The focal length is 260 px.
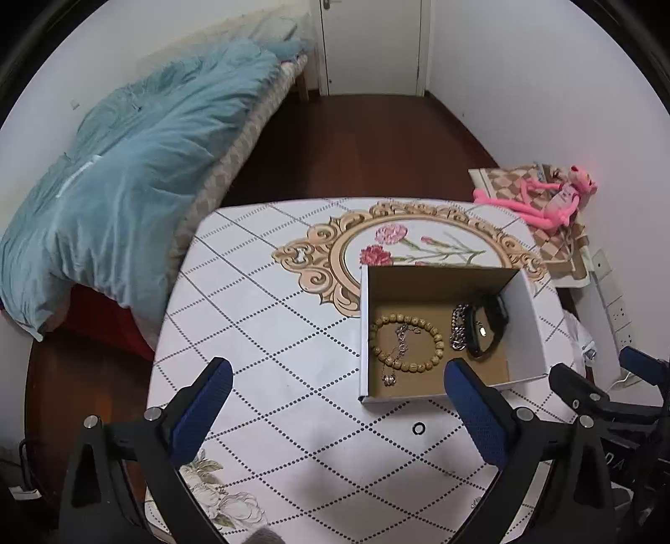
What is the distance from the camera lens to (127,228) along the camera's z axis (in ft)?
0.82

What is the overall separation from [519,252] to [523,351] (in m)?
0.18

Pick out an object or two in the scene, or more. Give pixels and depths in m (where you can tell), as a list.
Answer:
- thin silver chain (398, 347)
- wooden bead bracelet (419, 364)
- chunky silver chain (459, 331)
- small black ring (419, 428)
- open cardboard box (526, 318): 0.211 m
- black band (490, 331)

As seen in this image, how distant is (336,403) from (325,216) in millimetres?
255

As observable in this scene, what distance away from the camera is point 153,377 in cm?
25.2

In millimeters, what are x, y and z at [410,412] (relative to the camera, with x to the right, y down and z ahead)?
(74, 128, 227)

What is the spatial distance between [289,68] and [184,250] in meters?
1.25

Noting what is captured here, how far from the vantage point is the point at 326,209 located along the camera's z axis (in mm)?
376

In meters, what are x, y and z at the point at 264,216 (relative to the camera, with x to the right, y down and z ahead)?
(-0.112, -0.105, 0.378)

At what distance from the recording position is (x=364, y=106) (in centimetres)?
159.3

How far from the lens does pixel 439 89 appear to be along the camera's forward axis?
4.811ft

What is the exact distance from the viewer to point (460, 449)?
0.20 m

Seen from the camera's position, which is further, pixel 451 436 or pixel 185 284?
pixel 185 284

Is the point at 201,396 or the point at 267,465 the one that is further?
the point at 267,465

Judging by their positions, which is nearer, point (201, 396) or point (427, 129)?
point (201, 396)

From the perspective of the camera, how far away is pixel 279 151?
1.28m

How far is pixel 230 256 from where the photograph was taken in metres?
0.34
